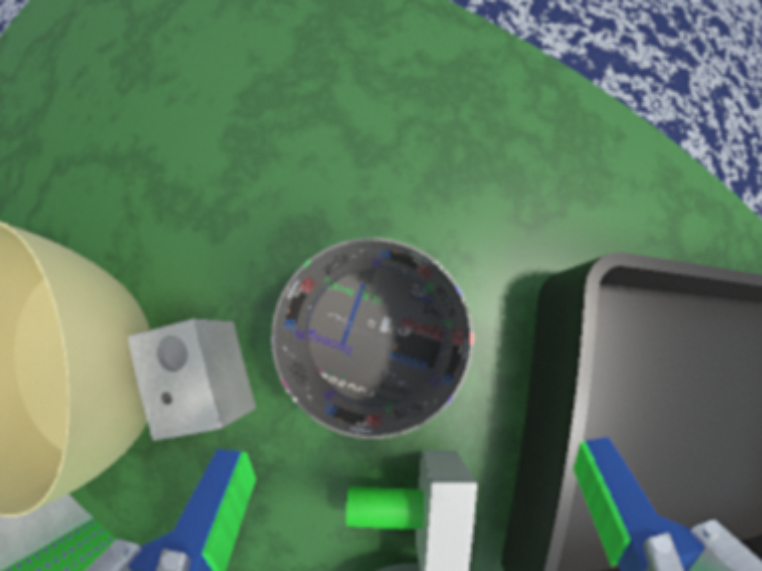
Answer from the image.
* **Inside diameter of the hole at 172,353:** 2.1 centimeters
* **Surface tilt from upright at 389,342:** 90°
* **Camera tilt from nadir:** 6°
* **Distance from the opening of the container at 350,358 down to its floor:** 9.3 centimeters
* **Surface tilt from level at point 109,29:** 0°
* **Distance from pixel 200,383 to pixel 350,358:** 10.3 centimeters
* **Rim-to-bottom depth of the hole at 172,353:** 0.9 centimeters
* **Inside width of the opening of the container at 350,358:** 9.2 centimeters
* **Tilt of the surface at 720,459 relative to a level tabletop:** 0°
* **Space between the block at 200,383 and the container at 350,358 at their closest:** 5.0 centimeters
